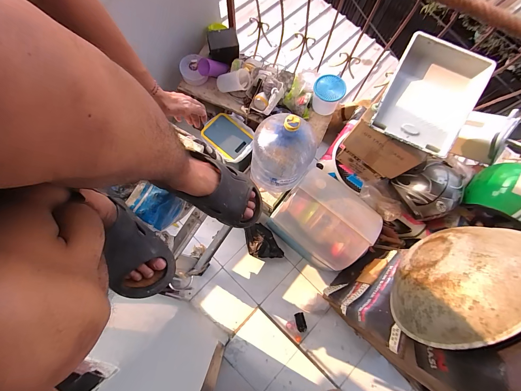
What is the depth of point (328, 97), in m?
1.21
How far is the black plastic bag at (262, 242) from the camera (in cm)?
151.3
